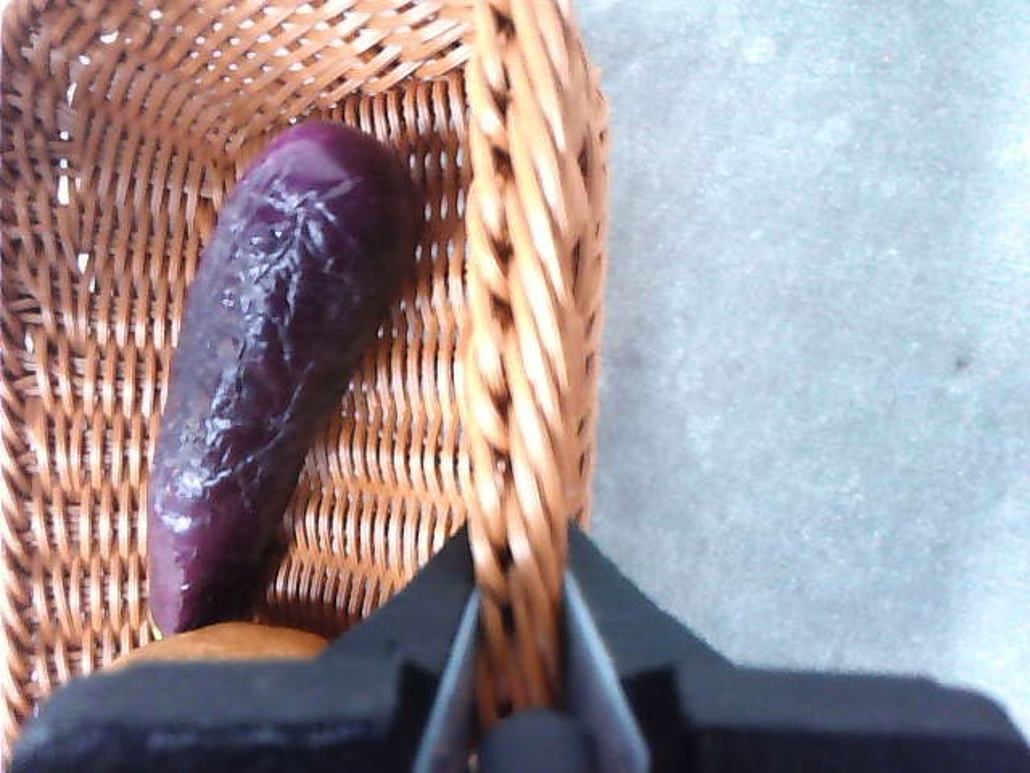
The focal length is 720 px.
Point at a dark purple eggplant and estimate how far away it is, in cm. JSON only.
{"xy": [266, 353], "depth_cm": 18.3}
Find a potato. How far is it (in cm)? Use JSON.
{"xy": [227, 644], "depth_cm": 19.0}
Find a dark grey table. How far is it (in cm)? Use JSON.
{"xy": [805, 321], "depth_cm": 22.5}
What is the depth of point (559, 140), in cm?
10.4
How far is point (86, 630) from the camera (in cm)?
22.7
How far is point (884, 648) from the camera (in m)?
0.202
